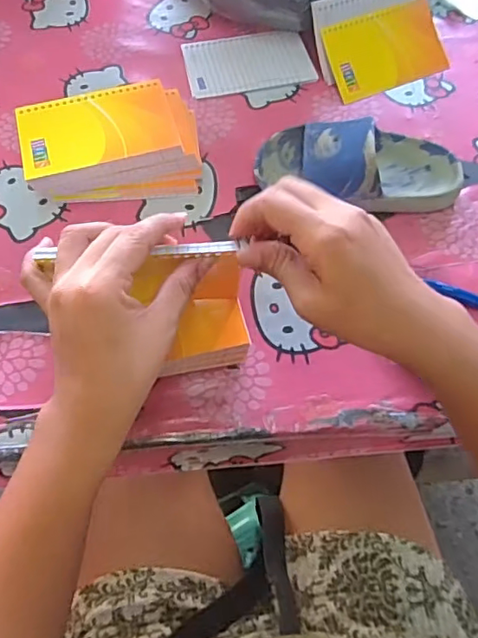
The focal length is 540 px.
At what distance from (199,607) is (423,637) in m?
0.18

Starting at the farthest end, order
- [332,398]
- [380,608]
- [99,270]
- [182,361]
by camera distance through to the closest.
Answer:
[380,608], [332,398], [182,361], [99,270]

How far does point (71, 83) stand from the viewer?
1.703 ft

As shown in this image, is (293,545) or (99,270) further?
(293,545)

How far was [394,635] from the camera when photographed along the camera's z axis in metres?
0.50

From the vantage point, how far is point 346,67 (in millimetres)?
523

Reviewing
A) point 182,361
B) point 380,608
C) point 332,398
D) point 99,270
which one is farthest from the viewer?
point 380,608

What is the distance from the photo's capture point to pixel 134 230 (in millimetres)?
293

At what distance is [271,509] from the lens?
0.60 meters

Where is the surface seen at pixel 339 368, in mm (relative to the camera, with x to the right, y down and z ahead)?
(75, 34, 432)

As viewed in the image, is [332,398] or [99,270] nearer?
[99,270]

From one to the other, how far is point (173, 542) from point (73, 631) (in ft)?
0.35

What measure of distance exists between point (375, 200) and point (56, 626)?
1.212ft

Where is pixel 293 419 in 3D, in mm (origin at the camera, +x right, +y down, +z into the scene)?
(38, 69, 417)

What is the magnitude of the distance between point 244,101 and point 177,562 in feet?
1.45

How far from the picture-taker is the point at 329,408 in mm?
420

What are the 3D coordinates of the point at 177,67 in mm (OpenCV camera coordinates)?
(-65, -267, 532)

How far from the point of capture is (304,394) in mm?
422

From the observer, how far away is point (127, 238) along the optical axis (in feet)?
0.95

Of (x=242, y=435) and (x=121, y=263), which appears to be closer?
(x=121, y=263)

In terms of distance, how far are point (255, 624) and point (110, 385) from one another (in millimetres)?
323

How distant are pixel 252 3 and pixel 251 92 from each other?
8.9 centimetres

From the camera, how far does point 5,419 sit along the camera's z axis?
394 millimetres
